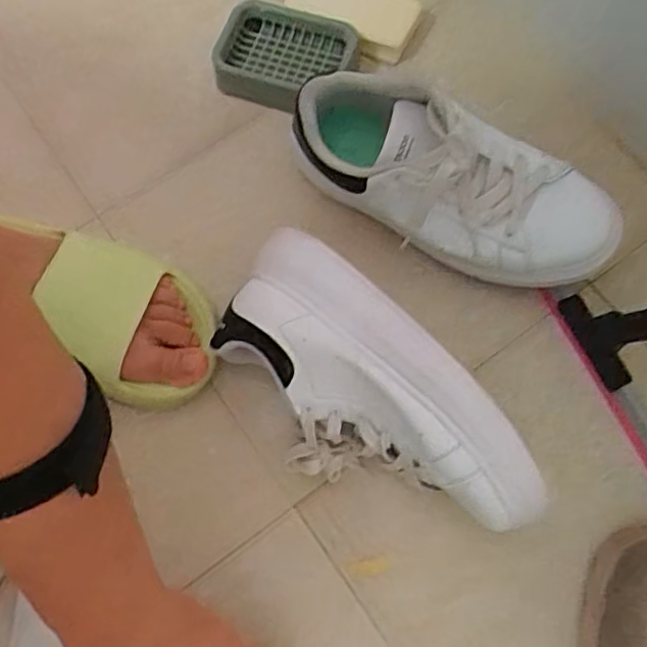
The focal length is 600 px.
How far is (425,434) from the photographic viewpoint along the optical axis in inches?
14.94

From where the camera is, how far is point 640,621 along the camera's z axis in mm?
365

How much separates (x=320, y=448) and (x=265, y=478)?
5.1 cm

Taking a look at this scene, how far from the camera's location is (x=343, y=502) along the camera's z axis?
0.451 m

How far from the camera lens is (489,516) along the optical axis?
0.386m

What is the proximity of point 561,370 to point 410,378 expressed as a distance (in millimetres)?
160

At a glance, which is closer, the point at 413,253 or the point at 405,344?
the point at 405,344

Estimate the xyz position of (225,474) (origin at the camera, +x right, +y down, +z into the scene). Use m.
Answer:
(-0.075, 0.115, 0.459)

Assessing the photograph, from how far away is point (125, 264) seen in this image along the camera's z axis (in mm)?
474

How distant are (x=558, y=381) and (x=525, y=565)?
0.462 feet

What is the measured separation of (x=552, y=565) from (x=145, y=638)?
288 mm

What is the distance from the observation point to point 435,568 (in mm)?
436

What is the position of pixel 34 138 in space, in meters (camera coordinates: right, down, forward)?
(-0.262, -0.168, 0.546)

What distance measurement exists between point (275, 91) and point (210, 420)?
299 millimetres

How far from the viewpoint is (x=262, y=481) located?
457 millimetres

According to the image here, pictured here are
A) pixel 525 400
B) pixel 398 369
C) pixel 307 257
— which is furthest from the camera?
pixel 525 400

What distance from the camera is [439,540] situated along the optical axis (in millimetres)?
441

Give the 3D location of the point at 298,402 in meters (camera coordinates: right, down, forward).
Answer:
(-0.017, 0.055, 0.415)

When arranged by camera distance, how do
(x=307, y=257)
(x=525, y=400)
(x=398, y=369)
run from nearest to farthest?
(x=398, y=369) < (x=307, y=257) < (x=525, y=400)

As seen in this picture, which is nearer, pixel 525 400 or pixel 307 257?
pixel 307 257

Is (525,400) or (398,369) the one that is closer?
(398,369)

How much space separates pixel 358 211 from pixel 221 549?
290mm

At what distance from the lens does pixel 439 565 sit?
1.431ft
